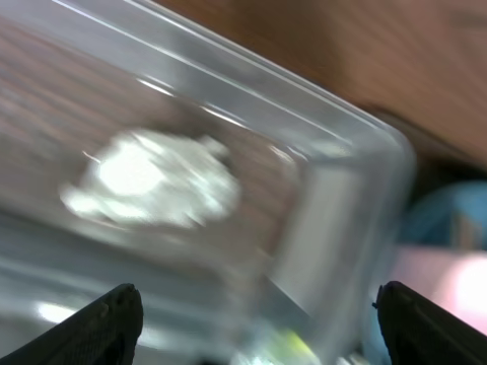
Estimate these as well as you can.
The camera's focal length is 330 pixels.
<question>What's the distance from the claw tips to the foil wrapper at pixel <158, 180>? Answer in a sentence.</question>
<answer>It measures 14.9 cm.</answer>
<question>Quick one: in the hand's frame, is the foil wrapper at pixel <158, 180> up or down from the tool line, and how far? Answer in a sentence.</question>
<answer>It's 2.5 cm down in the gripper's frame.</answer>
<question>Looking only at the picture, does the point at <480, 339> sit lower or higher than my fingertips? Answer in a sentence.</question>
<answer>In the picture, the point at <480, 339> appears lower than the fingertips.</answer>
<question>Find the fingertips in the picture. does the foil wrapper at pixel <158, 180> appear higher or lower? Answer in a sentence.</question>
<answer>In the picture, the foil wrapper at pixel <158, 180> appears higher than the fingertips.</answer>
